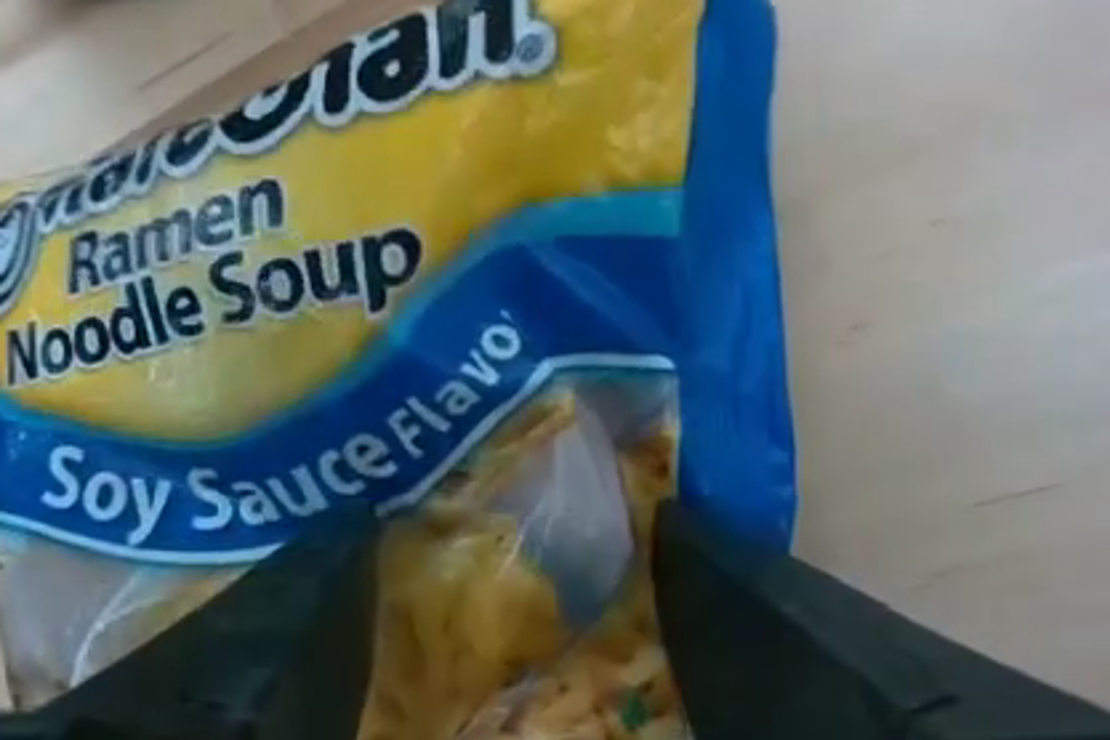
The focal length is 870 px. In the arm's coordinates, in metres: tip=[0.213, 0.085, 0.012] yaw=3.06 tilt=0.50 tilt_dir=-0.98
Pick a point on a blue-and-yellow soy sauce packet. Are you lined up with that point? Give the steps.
Blue-and-yellow soy sauce packet: at (381, 405)
Going straight down, the gripper lands at: (518, 536)
Offset right in the picture: about -0.011 m
Offset up in the picture: about 0.016 m
Picture right, in the arm's axes = (cos(yaw), sin(yaw)) = (cos(3.06), sin(3.06)) = (-0.997, 0.082)
Picture up, in the arm's axes = (-sin(yaw), cos(yaw)) = (-0.082, -0.997)
Move = offset right * picture right + offset up * picture up = -0.011 * (-0.997, 0.082) + 0.016 * (-0.082, -0.997) = (0.010, -0.017) m
Target = tip + move = (0.213, 0.085) + (0.010, -0.017) = (0.223, 0.068) m
Distance to move = sqrt(0.010^2 + (-0.017)^2) = 0.01972 m
Lined up (within 0.02 m)? 0.01972 < 0.02, so yes
